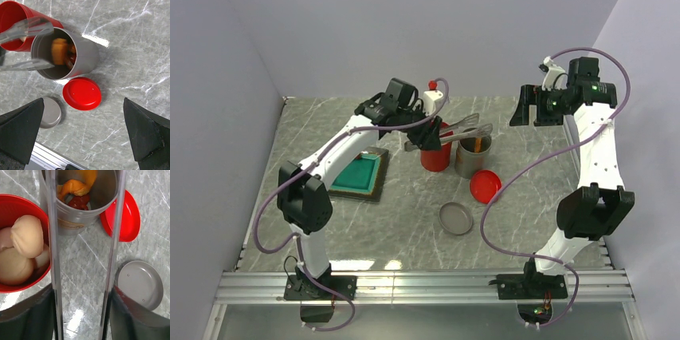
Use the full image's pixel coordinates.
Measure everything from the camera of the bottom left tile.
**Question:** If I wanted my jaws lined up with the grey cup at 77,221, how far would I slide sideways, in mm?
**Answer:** left 13 millimetres

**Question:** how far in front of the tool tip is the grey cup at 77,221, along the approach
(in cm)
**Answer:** roughly 11 centimetres

